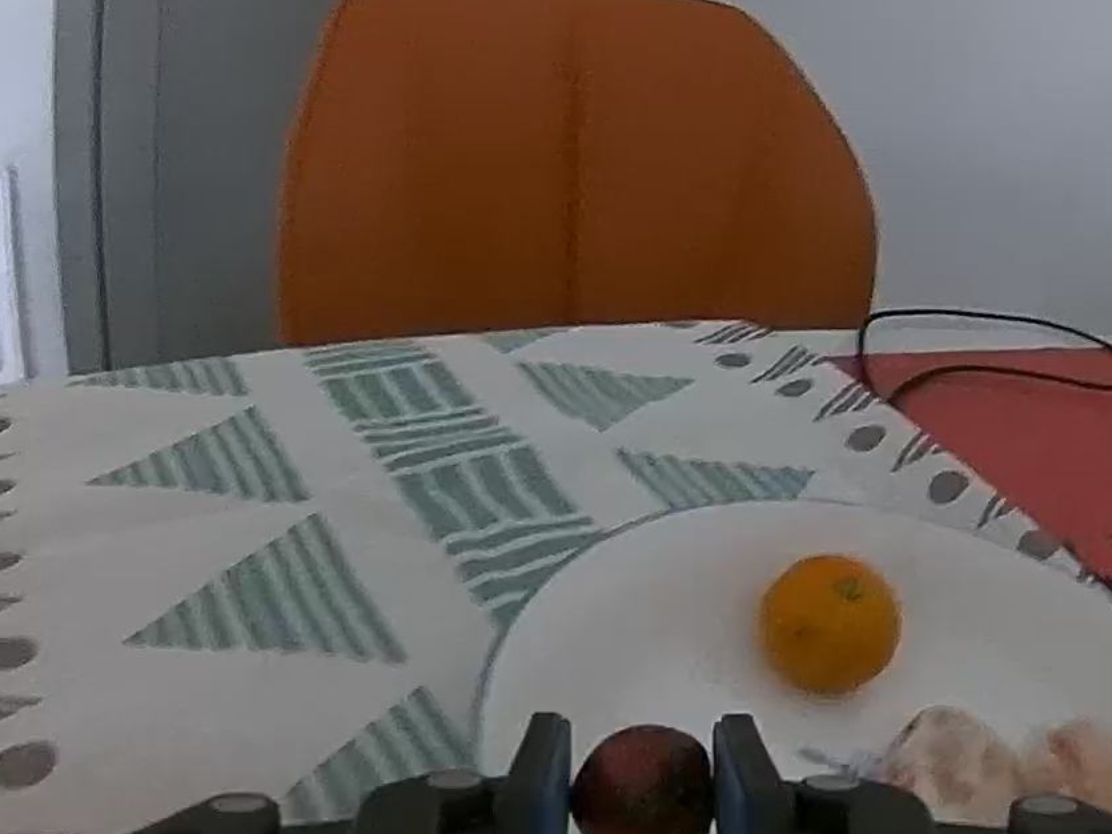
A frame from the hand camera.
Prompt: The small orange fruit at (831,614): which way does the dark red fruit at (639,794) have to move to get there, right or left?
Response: right

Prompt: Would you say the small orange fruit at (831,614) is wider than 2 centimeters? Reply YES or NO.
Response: YES

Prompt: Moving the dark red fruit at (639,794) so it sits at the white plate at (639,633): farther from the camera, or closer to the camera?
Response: farther

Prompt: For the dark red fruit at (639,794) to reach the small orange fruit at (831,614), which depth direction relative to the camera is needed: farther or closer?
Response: farther

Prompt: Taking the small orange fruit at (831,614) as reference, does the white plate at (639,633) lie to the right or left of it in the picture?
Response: left

